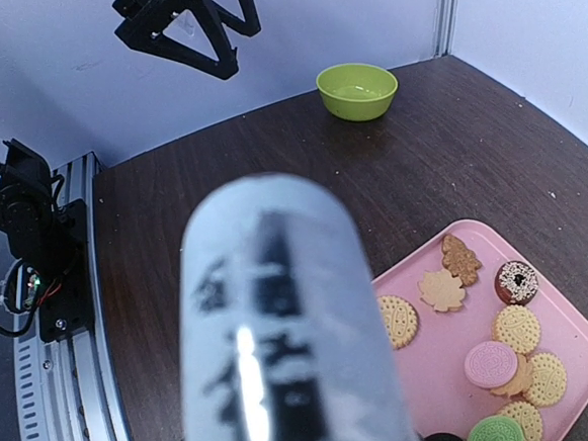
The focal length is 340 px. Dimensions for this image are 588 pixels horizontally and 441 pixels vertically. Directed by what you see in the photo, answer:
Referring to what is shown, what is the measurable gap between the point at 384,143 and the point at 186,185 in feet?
0.850

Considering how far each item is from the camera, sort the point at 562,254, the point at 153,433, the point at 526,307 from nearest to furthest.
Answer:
1. the point at 153,433
2. the point at 526,307
3. the point at 562,254

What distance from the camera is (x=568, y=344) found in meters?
0.233

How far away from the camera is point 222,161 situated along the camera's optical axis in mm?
436

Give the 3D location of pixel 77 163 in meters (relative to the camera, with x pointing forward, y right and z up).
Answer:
(0.476, -0.351, 0.091)

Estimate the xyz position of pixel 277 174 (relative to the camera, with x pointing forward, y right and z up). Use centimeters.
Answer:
(41.5, -2.0, 5.6)

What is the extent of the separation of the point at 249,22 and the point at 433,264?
0.285 metres

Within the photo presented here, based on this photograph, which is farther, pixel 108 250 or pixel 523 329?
pixel 108 250

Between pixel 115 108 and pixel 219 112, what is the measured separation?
17.3 cm

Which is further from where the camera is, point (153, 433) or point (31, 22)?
point (31, 22)

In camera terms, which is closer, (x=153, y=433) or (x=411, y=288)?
(x=153, y=433)

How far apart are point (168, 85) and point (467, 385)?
0.534m

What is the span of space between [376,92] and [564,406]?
0.458 meters

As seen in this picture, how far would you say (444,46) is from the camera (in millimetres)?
627

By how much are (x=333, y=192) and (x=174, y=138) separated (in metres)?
0.312

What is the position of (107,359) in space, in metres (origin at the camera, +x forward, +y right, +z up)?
(0.274, -0.176, -0.132)

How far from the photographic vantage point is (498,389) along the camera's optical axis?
0.210 meters

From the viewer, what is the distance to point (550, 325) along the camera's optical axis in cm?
24.9

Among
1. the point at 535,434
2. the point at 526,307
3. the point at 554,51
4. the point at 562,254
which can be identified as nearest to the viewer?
the point at 535,434

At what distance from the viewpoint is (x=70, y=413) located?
23.8cm

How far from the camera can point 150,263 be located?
0.343m

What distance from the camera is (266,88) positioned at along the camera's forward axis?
555 millimetres

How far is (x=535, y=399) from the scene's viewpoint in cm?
20.2
